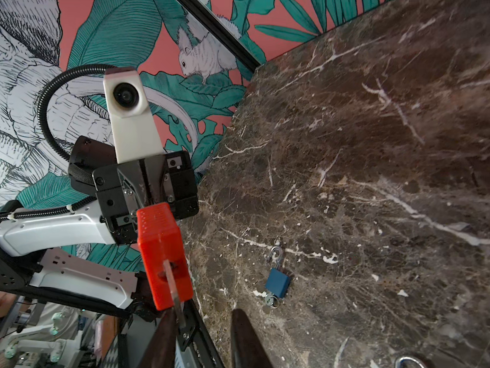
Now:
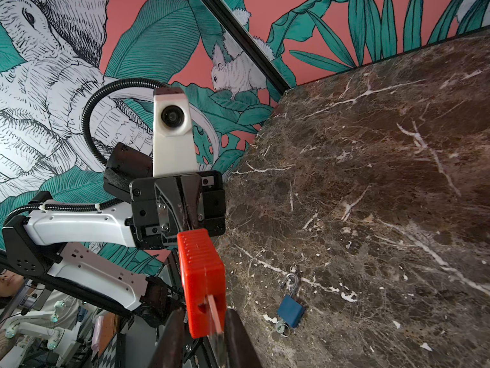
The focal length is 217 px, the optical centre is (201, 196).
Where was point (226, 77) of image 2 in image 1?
[194, 61]
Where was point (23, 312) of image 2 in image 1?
[18, 330]
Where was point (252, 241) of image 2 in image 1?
[237, 222]
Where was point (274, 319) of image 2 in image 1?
[264, 293]
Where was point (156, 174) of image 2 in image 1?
[120, 161]
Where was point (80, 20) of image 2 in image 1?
[30, 17]
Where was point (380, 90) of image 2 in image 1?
[345, 53]
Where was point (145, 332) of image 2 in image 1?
[144, 328]
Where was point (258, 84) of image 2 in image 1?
[228, 65]
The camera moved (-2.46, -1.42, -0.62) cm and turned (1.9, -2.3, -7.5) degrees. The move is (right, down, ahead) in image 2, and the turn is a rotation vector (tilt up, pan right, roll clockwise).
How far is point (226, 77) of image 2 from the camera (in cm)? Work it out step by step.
Same point in image 1: (194, 61)
Lens distortion: small, but non-square pixels can throw off triangulation
Depth by eye: about 78.3 cm
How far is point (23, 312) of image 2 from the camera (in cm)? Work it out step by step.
Same point in image 1: (18, 330)
Lens distortion: small, but non-square pixels can throw off triangulation
Depth by eye: about 84.5 cm
